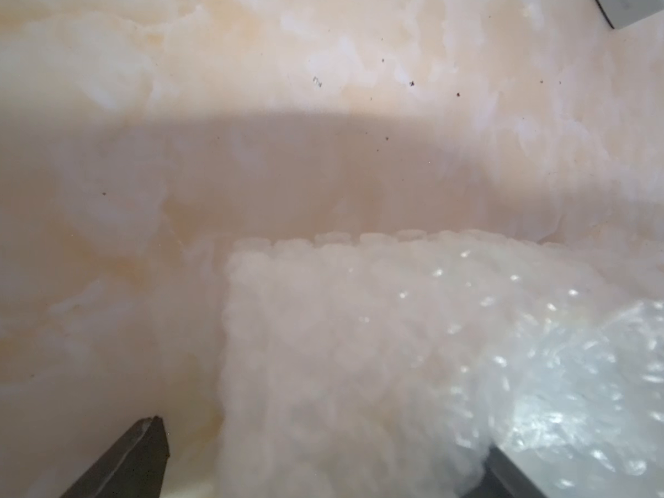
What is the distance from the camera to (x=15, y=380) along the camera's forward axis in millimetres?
78

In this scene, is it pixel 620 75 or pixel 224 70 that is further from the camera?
pixel 620 75

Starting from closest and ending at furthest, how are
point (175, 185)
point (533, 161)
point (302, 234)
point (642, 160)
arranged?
point (175, 185) → point (302, 234) → point (533, 161) → point (642, 160)

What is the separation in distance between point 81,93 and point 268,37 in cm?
5.5

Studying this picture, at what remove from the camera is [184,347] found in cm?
9.9

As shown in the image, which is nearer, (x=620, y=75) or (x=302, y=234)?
(x=302, y=234)

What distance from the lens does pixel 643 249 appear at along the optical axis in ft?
0.868

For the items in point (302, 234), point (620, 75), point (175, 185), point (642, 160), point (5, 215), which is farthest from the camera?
point (642, 160)

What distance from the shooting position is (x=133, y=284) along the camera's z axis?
0.091m

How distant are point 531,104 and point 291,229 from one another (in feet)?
0.469

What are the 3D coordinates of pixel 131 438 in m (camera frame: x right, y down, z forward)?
(-0.045, 0.039, 0.079)

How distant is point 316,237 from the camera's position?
0.400 ft

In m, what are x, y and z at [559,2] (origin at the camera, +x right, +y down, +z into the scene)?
(0.116, -0.119, 0.199)

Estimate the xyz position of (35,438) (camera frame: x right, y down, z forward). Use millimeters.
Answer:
(-69, 41, 81)

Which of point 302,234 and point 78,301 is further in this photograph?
point 302,234

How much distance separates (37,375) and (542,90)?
230 millimetres

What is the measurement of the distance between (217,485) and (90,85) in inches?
4.16

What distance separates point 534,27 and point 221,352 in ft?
0.655

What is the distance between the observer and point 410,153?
14.4 cm

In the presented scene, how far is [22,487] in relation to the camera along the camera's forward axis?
80mm

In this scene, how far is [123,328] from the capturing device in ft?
0.296

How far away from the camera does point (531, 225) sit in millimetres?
191

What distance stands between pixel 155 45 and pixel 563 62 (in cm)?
20.4
